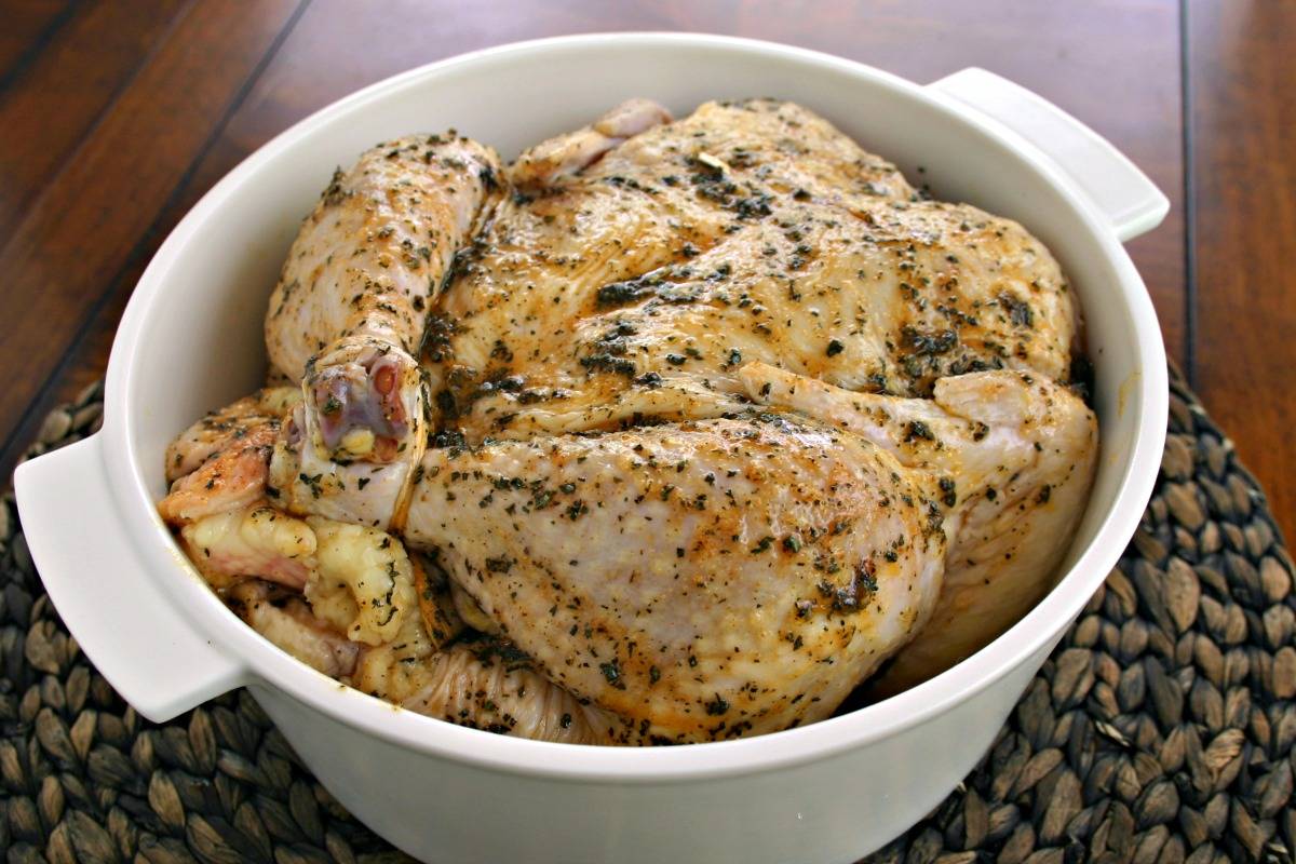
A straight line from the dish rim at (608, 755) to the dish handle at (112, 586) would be 0.128 meters long.
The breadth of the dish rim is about 0.237 meters.
